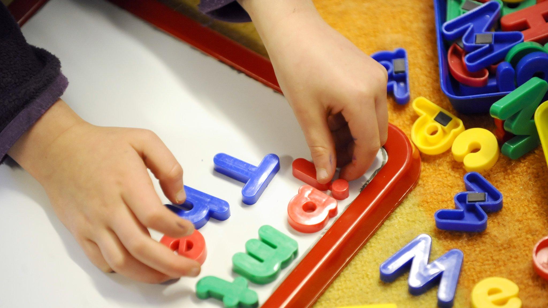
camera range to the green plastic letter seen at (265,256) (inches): 14.8
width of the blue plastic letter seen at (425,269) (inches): 1.4
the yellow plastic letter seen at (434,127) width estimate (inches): 1.1
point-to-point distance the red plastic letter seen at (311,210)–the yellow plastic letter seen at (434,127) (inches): 3.5
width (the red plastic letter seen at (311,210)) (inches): 1.1
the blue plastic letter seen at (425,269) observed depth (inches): 14.4
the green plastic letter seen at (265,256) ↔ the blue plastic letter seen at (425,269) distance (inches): 3.2
